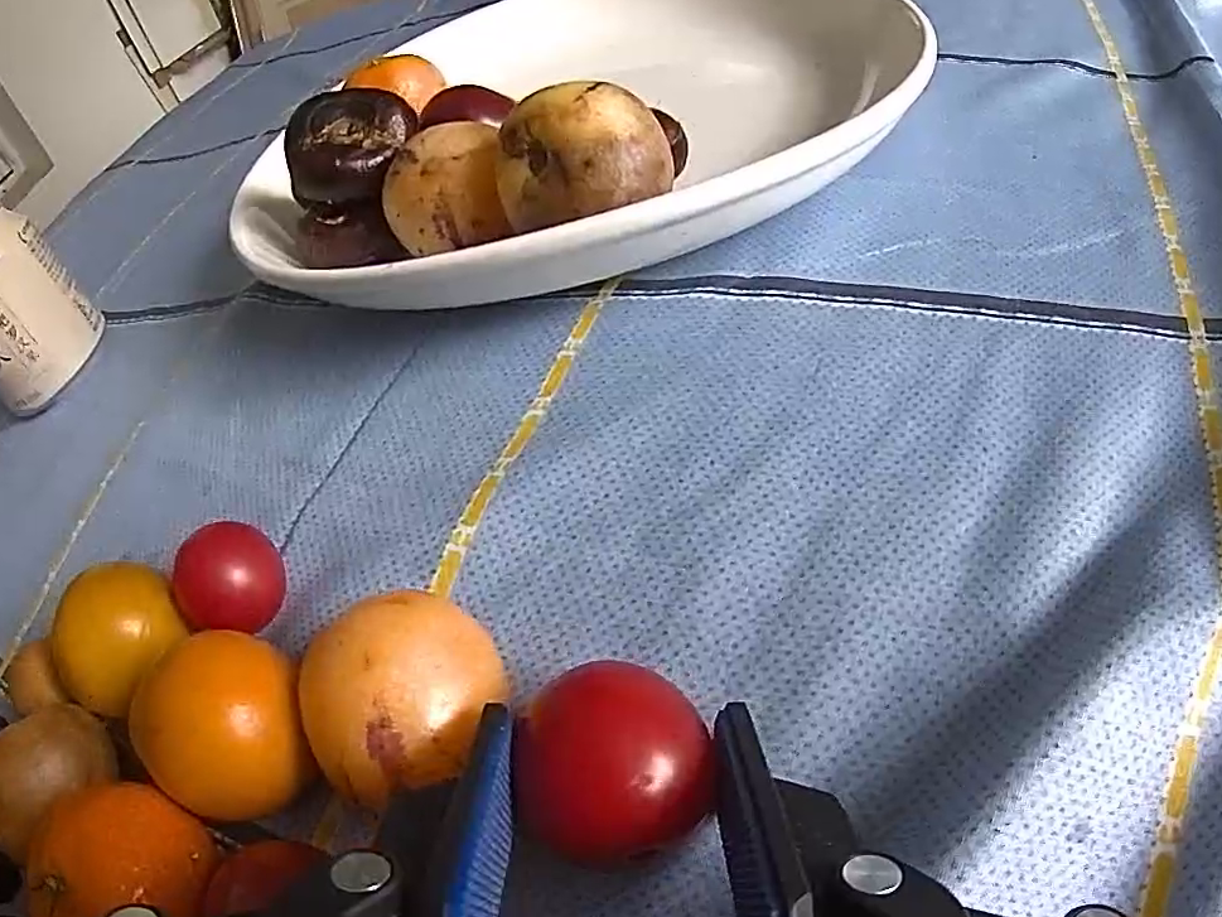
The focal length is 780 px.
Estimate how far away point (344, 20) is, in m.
0.543
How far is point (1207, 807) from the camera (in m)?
0.092
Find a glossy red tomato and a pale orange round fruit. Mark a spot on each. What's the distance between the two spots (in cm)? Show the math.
Glossy red tomato: at (614, 780), depth ≈ 10.8 cm
Pale orange round fruit: at (400, 698), depth ≈ 11.9 cm
Gap across the image ≈ 3.6 cm
Depth gap = 11.9 - 10.8 = 1.1 cm
Straight-line distance = sqrt(gap across the image^2 + depth gap^2) = sqrt(3.6^2 + 1.1^2) = 3.8 cm
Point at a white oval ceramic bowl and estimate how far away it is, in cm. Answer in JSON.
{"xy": [812, 90], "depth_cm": 24.0}
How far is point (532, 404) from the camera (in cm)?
18.8
